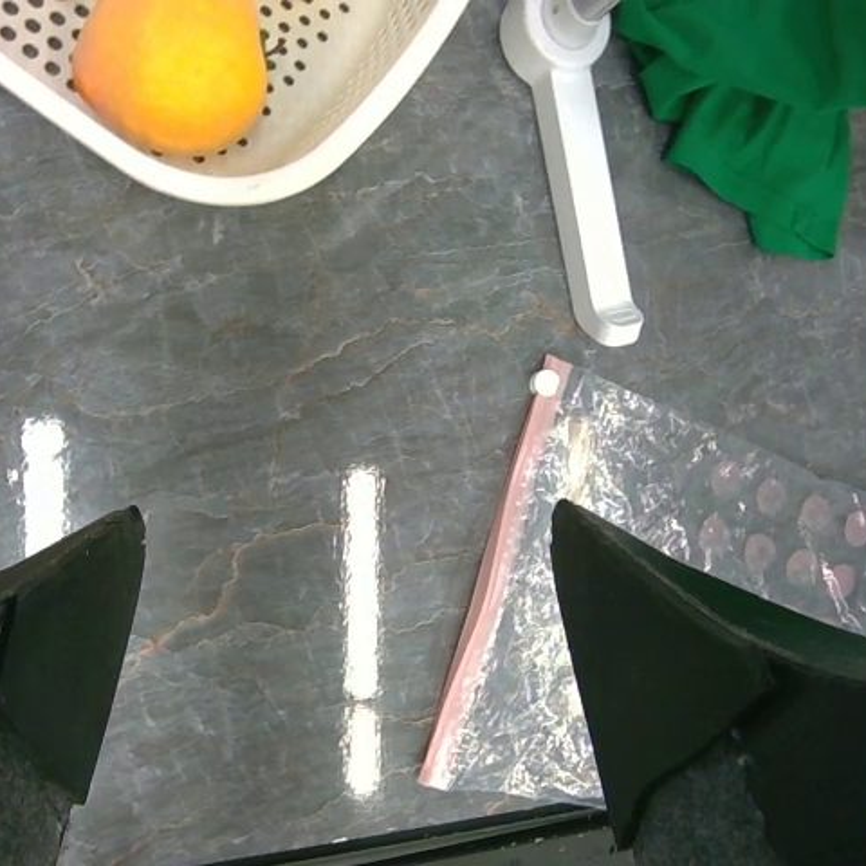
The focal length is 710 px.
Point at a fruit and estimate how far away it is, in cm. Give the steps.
Position in the image: (172, 71)
Edge pixels: (74, 77), (266, 77)
Apparent span = 266 - 74 = 192 px
Real span ≈ 8.3 cm
Distance from the camera = focal length · real span / apparent span = 710 · 8.3 / 192 = 30.7 cm
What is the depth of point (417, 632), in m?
0.407
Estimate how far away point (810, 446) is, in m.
0.492
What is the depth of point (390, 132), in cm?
39.4
